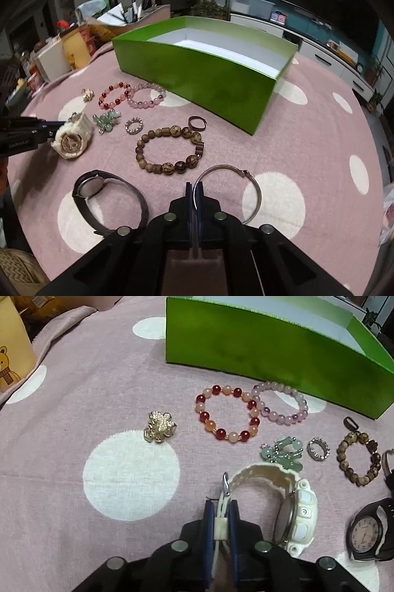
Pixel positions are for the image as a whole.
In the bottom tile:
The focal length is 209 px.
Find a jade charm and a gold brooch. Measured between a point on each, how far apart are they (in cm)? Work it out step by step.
Jade charm: pixel (284, 453), depth ≈ 15.9 cm
Gold brooch: pixel (159, 427), depth ≈ 14.6 cm
Offset in the image plane ≈ 9.6 cm
Depth offset = 15.9 − 14.6 = 1.3 cm
Distance = √(offset in the image plane² + depth offset²) = √(9.6² + 1.3²) = 9.7 cm
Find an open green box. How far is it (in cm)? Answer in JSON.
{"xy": [270, 349], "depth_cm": 17.2}
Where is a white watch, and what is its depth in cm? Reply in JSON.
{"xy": [297, 510], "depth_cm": 10.0}
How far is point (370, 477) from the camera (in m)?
0.166
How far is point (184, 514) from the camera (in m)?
0.130
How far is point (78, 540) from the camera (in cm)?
10.5
